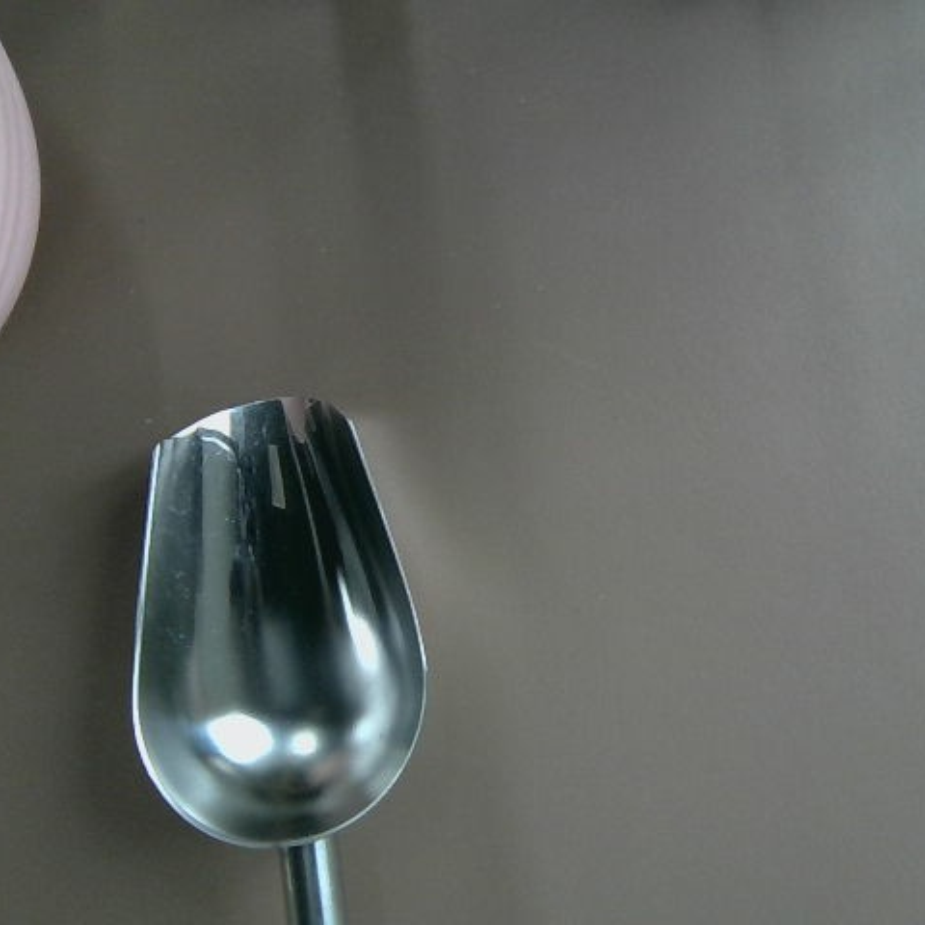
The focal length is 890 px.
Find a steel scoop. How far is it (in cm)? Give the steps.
Pixel: (276, 617)
Opposite edges: (278, 399), (278, 846)
Apparent size = 846 - 399 = 447 px
True size ≈ 15.0 cm
Depth = focal length * true size / apparent size = 890 * 15.0 / 447 = 29.9 cm
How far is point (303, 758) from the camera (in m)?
0.310
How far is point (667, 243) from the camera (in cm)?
32.3
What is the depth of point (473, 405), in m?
0.326
